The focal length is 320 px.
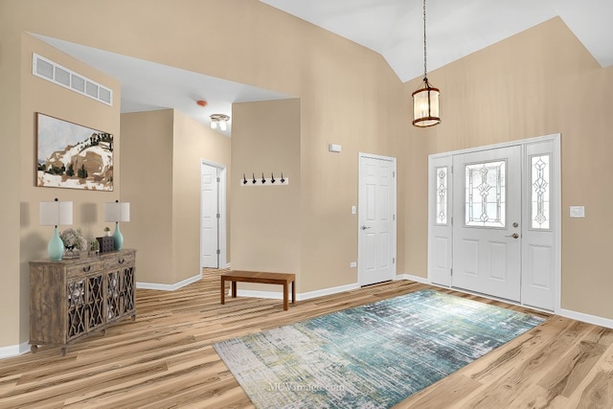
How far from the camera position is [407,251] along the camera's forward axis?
18.8 feet

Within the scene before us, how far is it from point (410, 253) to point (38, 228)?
513 centimetres

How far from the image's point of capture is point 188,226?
211 inches

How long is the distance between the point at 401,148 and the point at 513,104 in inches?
70.4

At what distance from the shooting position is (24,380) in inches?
94.2

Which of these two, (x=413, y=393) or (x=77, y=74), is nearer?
(x=413, y=393)

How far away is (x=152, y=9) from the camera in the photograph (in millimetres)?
3375

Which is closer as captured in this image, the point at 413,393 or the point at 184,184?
the point at 413,393

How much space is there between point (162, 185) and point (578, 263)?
5614 millimetres

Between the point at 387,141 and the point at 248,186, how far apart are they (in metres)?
2.51

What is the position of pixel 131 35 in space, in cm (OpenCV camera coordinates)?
(-178, -172, 328)

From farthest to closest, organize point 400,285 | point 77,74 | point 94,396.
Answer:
point 400,285 > point 77,74 > point 94,396

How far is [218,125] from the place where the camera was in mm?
5699

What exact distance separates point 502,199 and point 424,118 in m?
2.04

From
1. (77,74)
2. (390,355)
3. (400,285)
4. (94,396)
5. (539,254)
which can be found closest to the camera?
(94,396)

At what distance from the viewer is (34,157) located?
2.93 meters

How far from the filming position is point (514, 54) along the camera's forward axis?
4.30 metres

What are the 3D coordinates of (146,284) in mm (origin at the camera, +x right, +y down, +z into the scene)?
(-2522, 1250, 5062)

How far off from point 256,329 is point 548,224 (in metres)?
3.71

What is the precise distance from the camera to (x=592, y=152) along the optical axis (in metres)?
3.60

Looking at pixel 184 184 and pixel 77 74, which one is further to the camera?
pixel 184 184

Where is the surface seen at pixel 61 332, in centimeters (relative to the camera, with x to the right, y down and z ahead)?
(-208, 109, 273)

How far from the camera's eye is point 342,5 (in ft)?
14.0
